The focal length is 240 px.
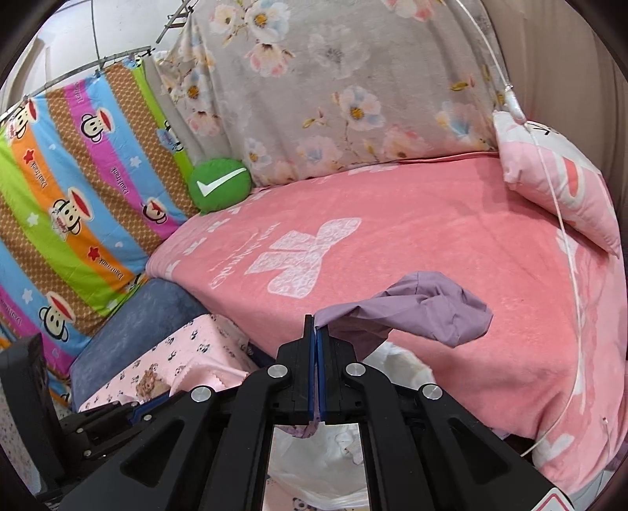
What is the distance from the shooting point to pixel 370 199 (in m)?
0.640

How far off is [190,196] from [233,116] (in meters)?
0.498

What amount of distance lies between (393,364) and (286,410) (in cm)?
28.7

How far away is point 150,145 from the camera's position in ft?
2.996

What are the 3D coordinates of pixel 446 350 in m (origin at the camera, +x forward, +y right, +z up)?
(0.264, 0.166, -0.109)

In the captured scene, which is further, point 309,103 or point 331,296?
point 309,103

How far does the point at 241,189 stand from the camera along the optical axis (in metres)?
1.192

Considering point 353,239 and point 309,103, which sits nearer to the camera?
point 353,239

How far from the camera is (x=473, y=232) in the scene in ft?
1.257

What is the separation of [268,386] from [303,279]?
401 millimetres

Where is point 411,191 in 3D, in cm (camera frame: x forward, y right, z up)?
(59.4, 25.5, 19.6)

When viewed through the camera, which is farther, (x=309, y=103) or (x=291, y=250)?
(x=309, y=103)

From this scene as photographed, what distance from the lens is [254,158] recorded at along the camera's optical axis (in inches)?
42.35

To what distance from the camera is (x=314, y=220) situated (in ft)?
2.171

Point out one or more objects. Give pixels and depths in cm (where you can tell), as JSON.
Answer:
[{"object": "pink pillow", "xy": [557, 185]}, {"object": "thin white cable", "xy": [561, 225]}, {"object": "purple sleeve cover", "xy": [428, 311]}, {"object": "pink blanket", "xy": [451, 236], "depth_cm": 40.3}, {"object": "striped monkey-print sheet", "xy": [79, 197]}]

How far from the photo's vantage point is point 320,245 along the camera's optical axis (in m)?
0.551

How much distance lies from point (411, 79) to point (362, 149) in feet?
1.101

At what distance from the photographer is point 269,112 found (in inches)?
33.62
